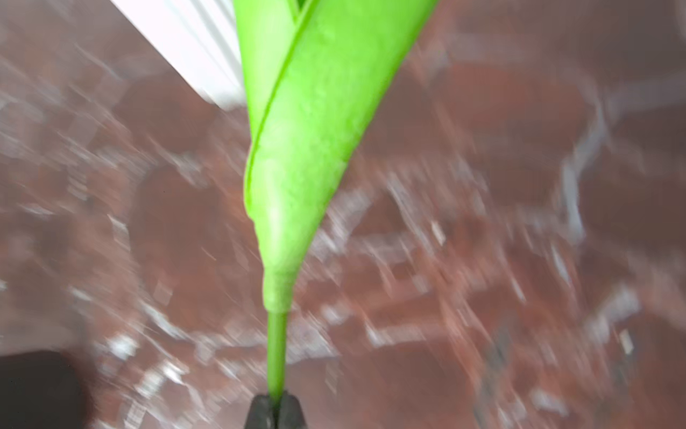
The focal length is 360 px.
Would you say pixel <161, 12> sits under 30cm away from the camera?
Yes
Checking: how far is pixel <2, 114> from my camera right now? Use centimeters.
Approx. 36.5cm
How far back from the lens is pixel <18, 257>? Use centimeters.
Approx. 31.1cm
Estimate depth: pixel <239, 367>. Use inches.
Approx. 10.0in
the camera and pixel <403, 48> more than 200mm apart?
No
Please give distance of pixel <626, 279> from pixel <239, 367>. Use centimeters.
Approx. 23.6cm
